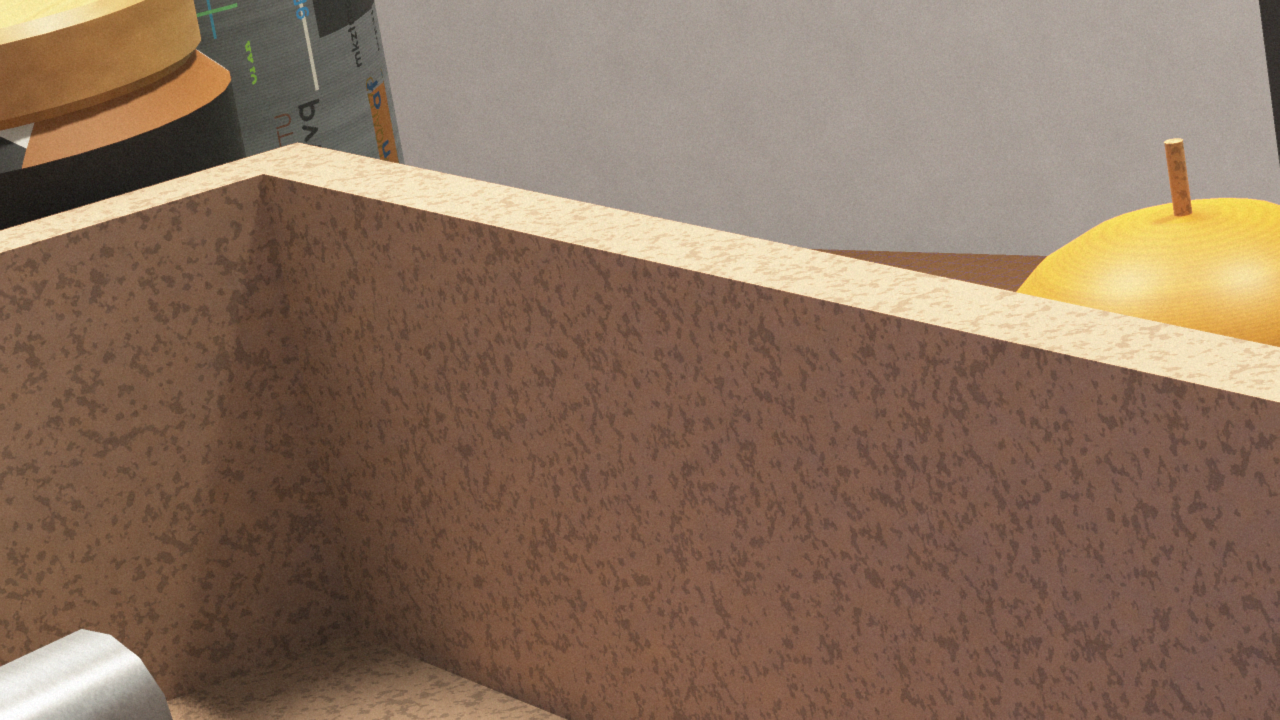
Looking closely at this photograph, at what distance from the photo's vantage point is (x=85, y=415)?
0.596m

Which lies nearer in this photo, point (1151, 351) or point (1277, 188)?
point (1151, 351)

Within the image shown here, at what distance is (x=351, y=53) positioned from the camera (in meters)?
0.718

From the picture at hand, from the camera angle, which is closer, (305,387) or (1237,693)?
(1237,693)

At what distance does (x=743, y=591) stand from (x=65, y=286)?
12.3 centimetres

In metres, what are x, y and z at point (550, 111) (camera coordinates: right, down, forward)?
(-0.093, -0.259, 4.337)

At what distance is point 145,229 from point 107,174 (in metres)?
0.022

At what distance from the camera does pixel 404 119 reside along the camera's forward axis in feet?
14.652

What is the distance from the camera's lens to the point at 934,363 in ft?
1.556

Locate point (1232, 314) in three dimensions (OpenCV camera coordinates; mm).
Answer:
(77, -6, 538)

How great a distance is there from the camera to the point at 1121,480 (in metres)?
0.450

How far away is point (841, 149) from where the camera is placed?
4122 millimetres

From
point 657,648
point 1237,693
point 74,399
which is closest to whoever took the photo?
point 1237,693

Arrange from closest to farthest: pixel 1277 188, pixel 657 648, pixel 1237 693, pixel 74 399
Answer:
1. pixel 1237 693
2. pixel 657 648
3. pixel 74 399
4. pixel 1277 188

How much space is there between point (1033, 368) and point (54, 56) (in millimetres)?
206

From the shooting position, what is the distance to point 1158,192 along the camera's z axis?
153.98 inches

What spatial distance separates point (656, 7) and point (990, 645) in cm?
374.6

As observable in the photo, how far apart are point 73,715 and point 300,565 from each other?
0.078 metres

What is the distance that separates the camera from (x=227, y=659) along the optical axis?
0.615 m

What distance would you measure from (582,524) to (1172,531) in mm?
128

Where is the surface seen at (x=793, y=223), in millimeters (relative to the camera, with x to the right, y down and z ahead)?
(155, -138, 4188)

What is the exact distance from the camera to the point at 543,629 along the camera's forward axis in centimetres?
57.4
